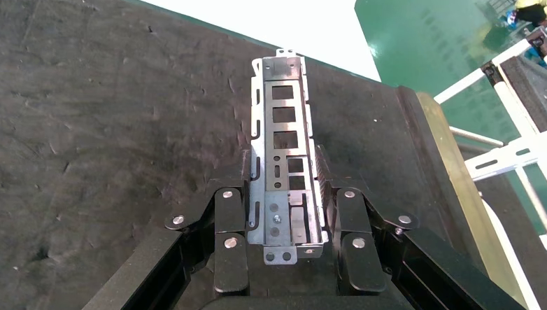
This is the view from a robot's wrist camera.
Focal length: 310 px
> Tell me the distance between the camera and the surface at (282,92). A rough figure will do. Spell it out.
Nineteen centimetres.
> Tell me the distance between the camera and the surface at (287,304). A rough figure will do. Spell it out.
Seven centimetres.
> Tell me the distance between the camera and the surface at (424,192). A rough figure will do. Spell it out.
Twenty-six centimetres.
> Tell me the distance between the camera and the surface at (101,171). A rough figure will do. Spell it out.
Fourteen centimetres.
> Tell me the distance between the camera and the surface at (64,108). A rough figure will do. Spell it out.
Fourteen centimetres.
